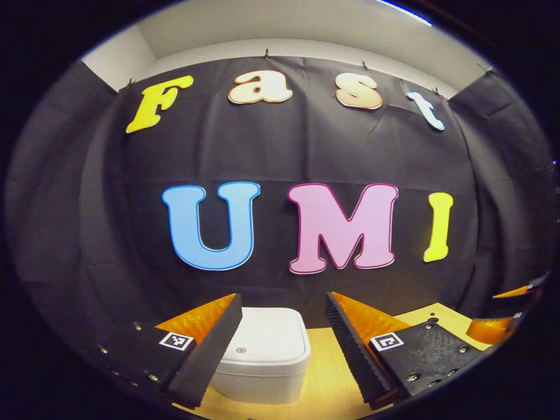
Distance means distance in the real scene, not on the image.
Query: What's the straight distance from point (x=348, y=98) over to point (x=353, y=128)?
Result: ~18.2 cm
Query: What's the depth to point (x=259, y=149)?
Result: Somewhere near 58.4 cm.
Query: Judging from the image, how far is the black cloth wall at (x=283, y=157) from point (x=208, y=287)?
Result: ~57.3 cm
Query: From where this photo was taken, how far away is the black cloth wall at (x=283, y=157)?
Result: 58.3 cm, roughly.
